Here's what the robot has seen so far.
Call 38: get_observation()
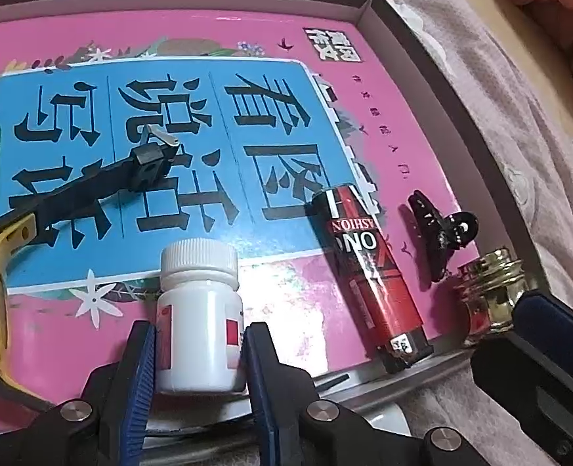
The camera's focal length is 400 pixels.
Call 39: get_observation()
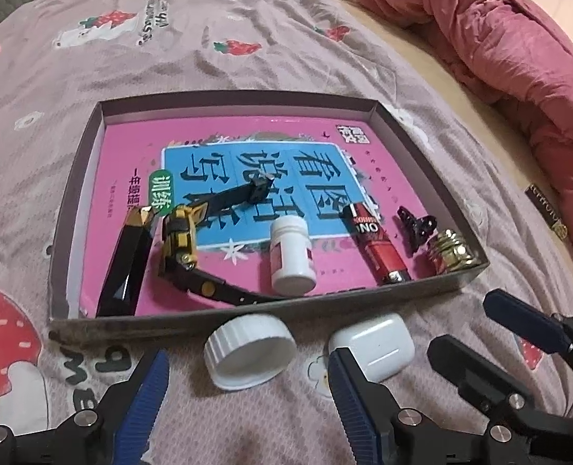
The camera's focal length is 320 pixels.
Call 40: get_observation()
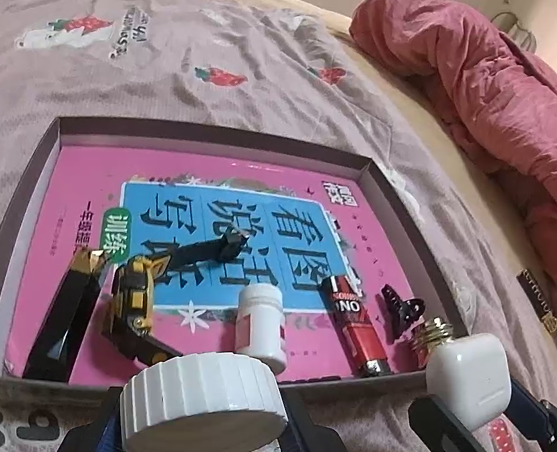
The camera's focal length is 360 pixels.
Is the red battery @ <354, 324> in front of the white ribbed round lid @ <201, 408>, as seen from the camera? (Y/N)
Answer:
N
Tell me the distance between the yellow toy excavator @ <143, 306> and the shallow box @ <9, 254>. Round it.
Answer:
10cm
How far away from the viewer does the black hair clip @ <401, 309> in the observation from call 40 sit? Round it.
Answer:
24cm
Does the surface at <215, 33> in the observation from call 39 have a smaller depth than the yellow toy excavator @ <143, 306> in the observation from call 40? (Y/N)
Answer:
N
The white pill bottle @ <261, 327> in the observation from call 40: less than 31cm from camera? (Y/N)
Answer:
Y
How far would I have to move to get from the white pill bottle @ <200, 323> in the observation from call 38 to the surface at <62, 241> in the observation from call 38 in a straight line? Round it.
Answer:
6cm
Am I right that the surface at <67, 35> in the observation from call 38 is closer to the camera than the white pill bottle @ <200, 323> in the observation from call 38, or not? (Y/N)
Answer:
N
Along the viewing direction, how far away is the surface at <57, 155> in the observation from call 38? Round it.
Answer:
14cm
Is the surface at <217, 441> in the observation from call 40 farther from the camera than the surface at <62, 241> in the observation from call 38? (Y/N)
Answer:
N
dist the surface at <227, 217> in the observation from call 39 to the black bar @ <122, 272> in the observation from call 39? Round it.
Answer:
9cm
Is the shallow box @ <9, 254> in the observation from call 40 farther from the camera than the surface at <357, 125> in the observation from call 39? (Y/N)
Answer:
N
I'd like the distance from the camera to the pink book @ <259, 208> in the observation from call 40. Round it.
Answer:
28cm
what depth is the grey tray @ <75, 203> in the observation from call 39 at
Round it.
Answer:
20cm
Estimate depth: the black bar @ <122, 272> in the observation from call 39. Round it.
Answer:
17cm
